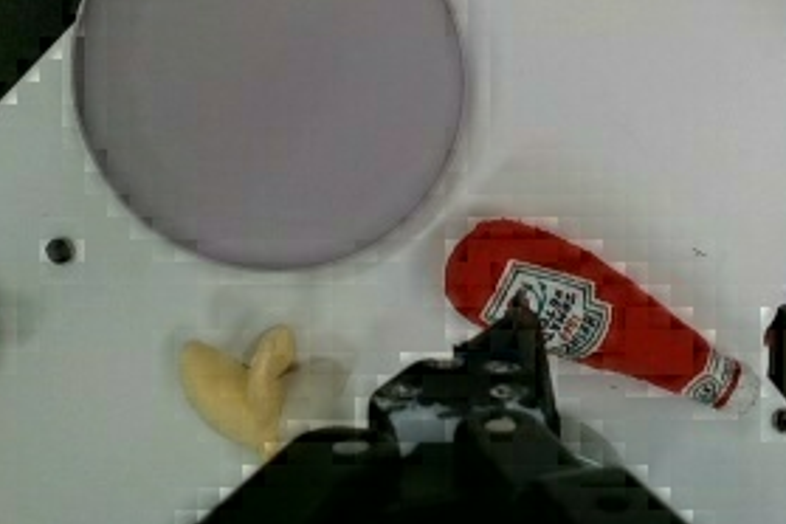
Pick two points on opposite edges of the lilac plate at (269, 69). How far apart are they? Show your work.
Real size ≈ 23.5 cm
Opposite edges: (74, 73), (463, 73)
Apparent size = 463 − 74 = 389 px
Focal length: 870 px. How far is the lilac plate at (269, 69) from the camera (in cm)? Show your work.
Depth = focal length × real size ÷ apparent size = 870 × 23.5 ÷ 389 = 52.6 cm
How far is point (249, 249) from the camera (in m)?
0.540
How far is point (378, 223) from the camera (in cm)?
54.4
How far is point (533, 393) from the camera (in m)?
0.123
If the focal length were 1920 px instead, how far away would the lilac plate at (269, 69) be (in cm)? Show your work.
Depth = focal length × real size ÷ apparent size = 1920 × 23.5 ÷ 389 = 116.0 cm
